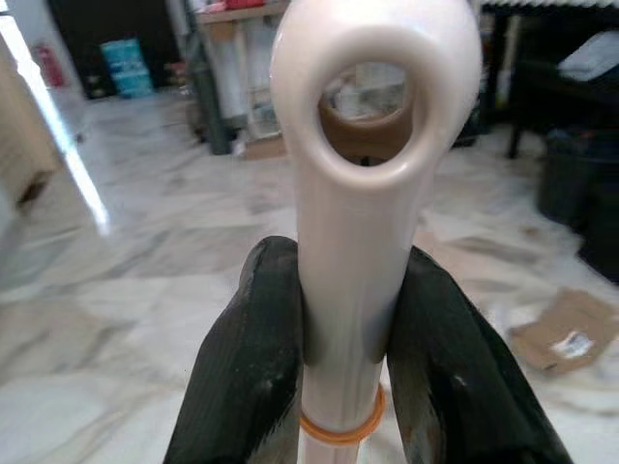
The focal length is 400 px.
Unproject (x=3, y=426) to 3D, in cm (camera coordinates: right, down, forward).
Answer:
(-71.3, 44.6, 89.7)

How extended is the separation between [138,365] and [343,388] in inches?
41.75

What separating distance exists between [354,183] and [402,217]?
1.1cm

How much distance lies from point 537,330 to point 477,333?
1.070 m

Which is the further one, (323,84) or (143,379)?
(143,379)

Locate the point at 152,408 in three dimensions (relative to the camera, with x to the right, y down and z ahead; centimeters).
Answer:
(-37.7, 40.8, 90.0)

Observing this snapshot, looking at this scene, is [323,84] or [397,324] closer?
[323,84]

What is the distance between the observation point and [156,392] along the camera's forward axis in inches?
36.61

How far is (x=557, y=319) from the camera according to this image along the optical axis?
0.977m

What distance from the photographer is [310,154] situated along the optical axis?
0.058 meters

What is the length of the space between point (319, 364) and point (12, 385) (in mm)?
1229

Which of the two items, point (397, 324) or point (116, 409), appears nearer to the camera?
point (397, 324)

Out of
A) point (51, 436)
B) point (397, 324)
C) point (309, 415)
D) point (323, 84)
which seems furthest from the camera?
point (51, 436)

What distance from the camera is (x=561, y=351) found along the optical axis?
920mm

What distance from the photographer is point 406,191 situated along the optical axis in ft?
0.198

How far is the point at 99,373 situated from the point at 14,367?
0.249 m

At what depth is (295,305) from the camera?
0.234 ft

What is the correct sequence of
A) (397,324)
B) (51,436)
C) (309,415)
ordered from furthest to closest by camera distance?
(51,436), (309,415), (397,324)

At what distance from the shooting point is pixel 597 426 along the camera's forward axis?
2.651ft

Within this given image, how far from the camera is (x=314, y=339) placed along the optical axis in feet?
0.268

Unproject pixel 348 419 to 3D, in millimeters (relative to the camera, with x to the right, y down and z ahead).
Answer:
(8, 47, 99)

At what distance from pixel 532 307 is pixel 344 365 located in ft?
3.767

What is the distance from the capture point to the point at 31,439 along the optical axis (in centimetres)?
86.8
